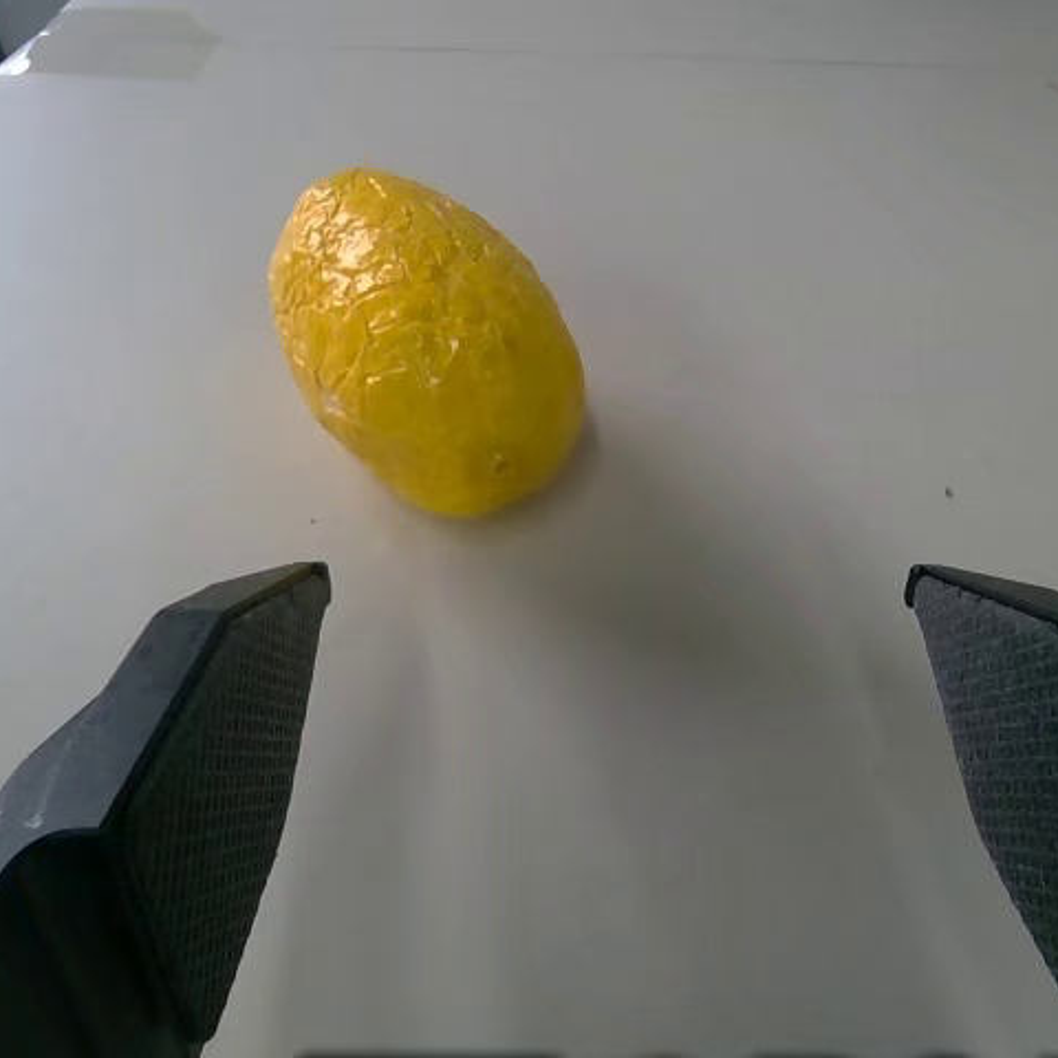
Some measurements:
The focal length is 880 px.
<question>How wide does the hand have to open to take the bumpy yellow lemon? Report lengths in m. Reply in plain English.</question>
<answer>Edge to edge, the bumpy yellow lemon spans 0.045 meters.</answer>
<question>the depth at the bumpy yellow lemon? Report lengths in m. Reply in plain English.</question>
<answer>The distance between the lens and the bumpy yellow lemon is 0.139 meters.</answer>
